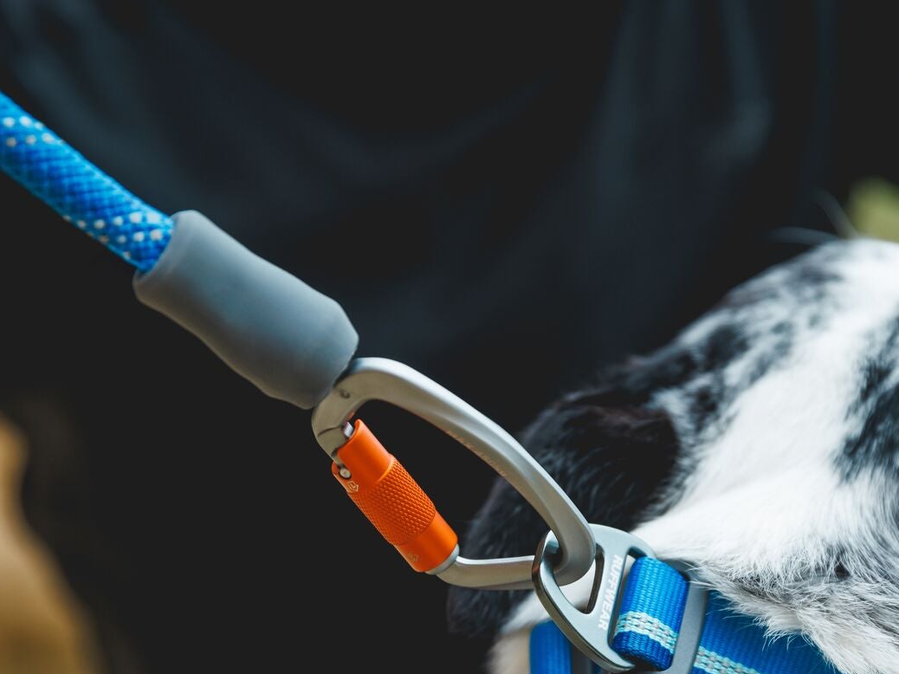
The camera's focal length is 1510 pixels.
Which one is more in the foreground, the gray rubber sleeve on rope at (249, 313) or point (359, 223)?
The gray rubber sleeve on rope at (249, 313).
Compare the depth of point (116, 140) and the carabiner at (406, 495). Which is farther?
Point (116, 140).
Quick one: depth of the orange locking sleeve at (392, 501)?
0.384 m.
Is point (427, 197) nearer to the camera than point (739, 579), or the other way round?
Point (739, 579).
